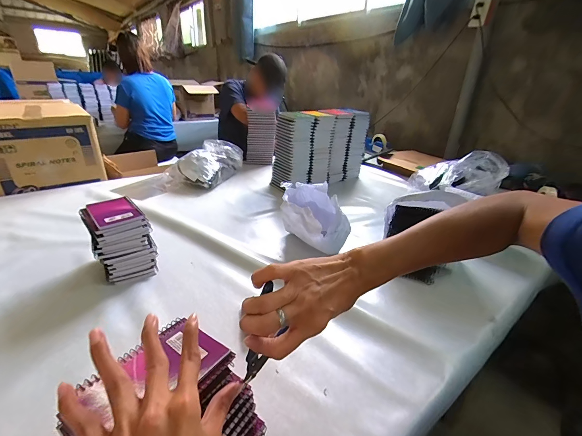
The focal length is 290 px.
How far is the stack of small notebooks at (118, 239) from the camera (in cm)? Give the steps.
Edges: (108, 200), (135, 280)
Physical size ~ 18.8 cm
Size in pixels = sqrt((135 - 108)**2 + (280 - 200)**2) = 84 px
Distance = focal length * physical size / size in pixels = 290 * 18.8 / 84 = 64.9 cm
